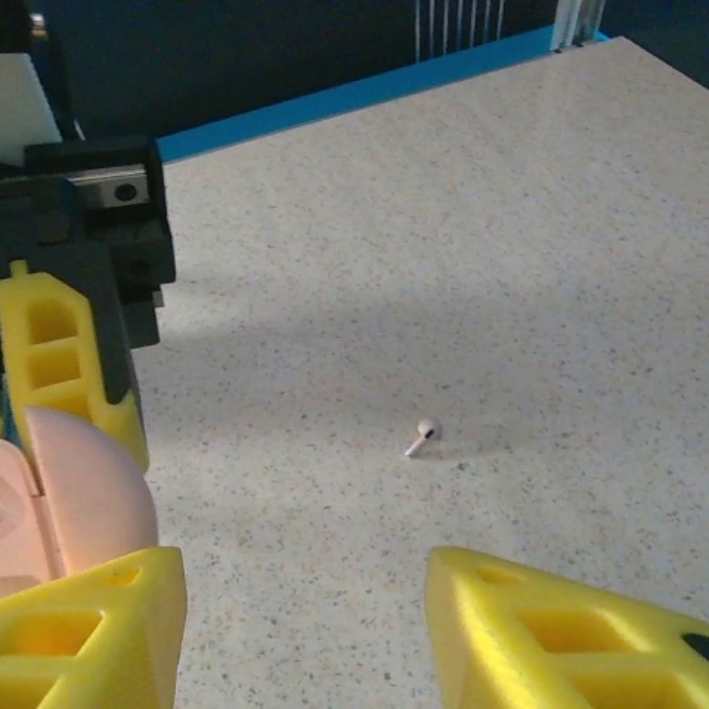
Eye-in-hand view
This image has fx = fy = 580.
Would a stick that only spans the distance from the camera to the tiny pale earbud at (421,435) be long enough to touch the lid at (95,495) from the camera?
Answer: yes
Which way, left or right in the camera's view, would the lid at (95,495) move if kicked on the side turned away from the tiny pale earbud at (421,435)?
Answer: right
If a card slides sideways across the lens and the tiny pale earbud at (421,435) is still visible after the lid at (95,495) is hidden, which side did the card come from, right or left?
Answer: left
